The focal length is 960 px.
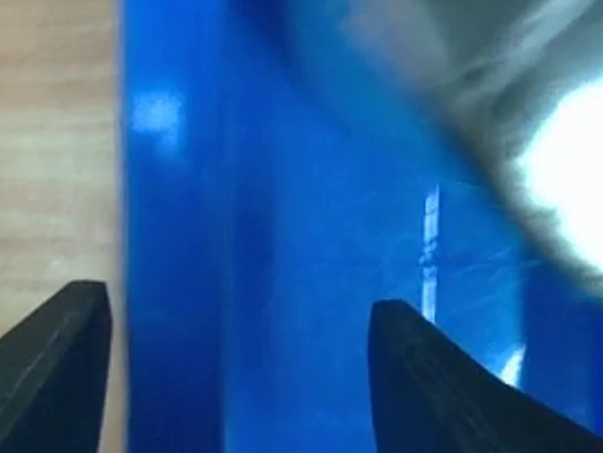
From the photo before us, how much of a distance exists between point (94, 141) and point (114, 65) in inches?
0.65

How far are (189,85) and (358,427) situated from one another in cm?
10.9

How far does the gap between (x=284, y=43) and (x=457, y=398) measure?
0.114 m

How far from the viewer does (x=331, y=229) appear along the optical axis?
0.205m

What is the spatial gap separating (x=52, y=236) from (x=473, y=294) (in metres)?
0.091

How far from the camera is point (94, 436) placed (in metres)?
0.140

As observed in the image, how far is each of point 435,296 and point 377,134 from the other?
0.122 feet

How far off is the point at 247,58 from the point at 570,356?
0.312 ft

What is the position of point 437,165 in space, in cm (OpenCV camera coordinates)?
(2.8, -1.3, 20.1)

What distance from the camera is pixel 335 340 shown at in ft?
0.684

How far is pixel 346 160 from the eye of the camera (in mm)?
203

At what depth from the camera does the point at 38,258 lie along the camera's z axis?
0.668ft

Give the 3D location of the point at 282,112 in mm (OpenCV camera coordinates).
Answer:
(-4, -24, 201)

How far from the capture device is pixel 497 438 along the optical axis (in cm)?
9.1

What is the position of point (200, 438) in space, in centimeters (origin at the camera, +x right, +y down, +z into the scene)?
(-1.4, 2.9, 13.3)

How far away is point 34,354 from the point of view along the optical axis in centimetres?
11.2

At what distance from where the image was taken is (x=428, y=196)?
0.673ft

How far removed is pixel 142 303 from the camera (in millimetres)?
129
